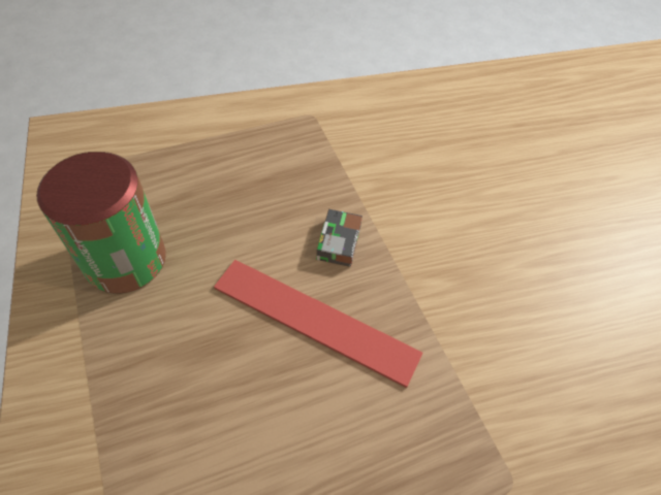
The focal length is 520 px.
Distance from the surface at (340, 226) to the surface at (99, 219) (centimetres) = 21.3
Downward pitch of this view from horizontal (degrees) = 56
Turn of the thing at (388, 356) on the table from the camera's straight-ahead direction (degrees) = 66
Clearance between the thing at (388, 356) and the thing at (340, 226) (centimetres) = 3.9
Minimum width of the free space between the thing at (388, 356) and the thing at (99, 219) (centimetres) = 5.3
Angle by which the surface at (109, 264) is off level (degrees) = 90
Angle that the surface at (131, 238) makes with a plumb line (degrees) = 0
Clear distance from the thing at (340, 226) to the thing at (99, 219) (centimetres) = 14.1
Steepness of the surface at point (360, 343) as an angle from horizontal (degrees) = 0
